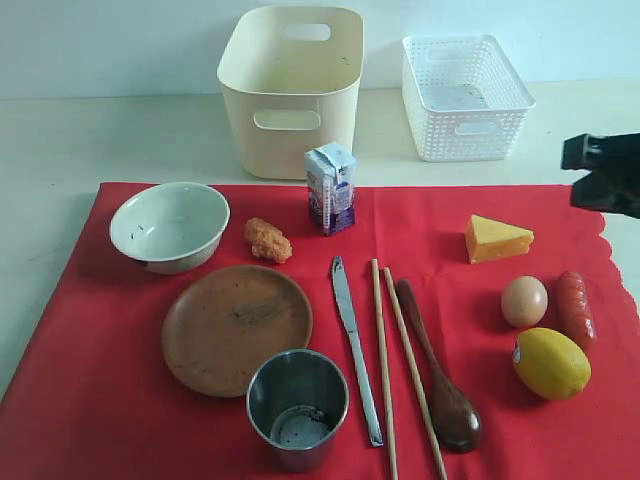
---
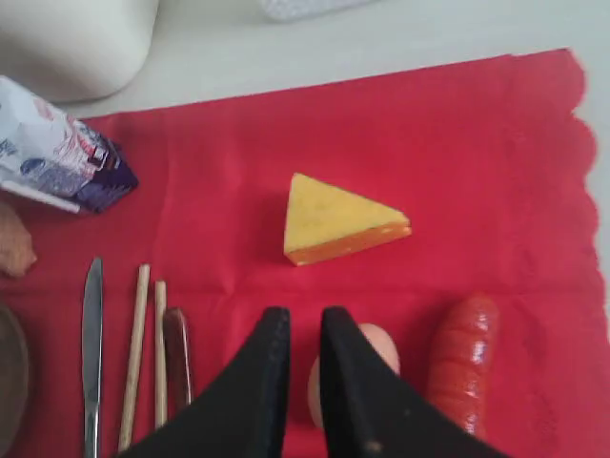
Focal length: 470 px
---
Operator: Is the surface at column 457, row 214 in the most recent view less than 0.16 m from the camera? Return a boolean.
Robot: False
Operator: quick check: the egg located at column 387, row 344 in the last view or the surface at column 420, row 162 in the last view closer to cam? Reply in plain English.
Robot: The egg located at column 387, row 344 in the last view, it seems.
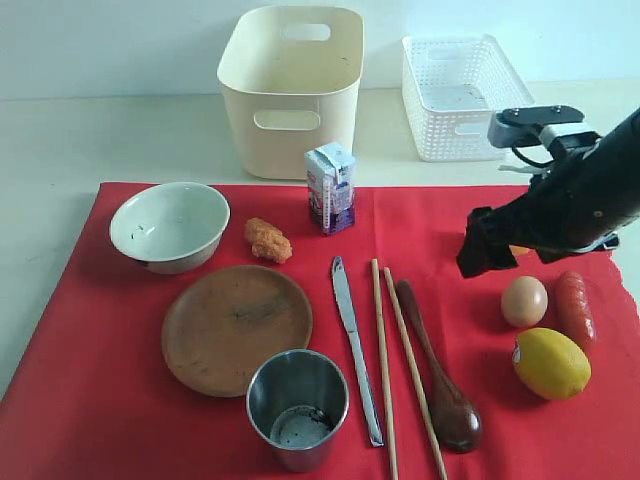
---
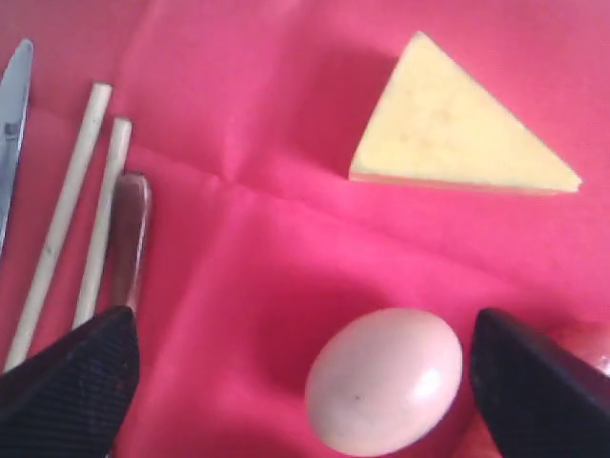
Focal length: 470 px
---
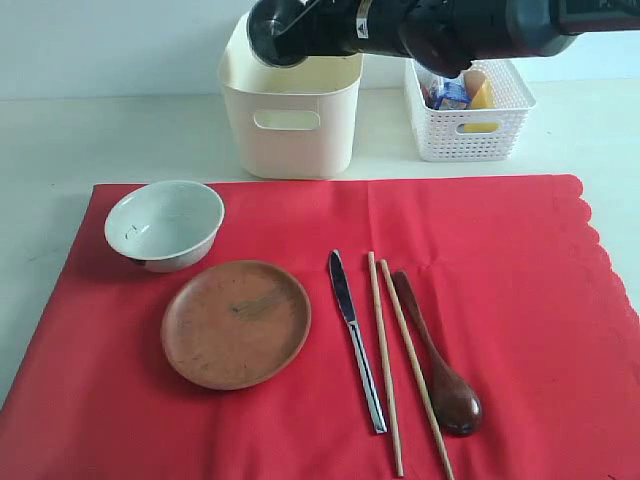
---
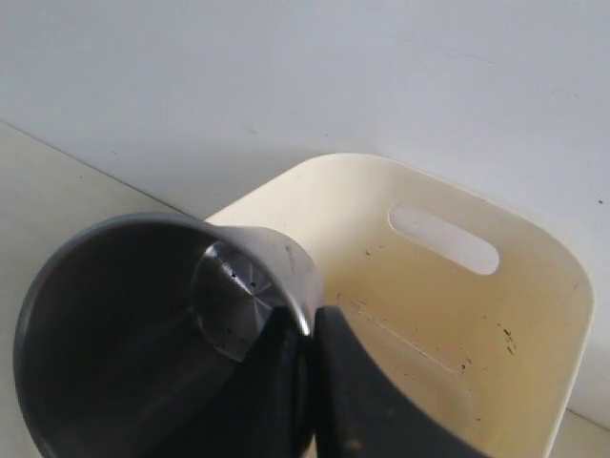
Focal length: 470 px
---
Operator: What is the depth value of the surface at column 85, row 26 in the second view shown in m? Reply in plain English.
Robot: The depth is 0.324 m.
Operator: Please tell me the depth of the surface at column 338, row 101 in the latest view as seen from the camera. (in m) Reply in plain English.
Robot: 0.311 m or so.
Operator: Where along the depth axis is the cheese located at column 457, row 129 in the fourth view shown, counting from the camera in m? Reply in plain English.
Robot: Maybe 0.144 m.
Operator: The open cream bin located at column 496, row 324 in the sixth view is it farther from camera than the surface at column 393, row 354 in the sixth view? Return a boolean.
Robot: False
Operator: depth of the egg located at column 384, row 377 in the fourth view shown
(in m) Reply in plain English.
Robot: Close to 0.143 m.
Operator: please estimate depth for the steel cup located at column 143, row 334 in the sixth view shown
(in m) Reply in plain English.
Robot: Around 0.151 m.
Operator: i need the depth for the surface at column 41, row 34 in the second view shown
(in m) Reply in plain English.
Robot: Its depth is about 0.309 m.
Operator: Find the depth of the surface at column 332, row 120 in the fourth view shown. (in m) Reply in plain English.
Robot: Its depth is about 0.183 m.
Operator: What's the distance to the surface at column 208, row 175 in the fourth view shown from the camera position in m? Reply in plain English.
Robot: The depth is 0.192 m.
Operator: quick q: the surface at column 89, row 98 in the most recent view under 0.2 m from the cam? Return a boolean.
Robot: False
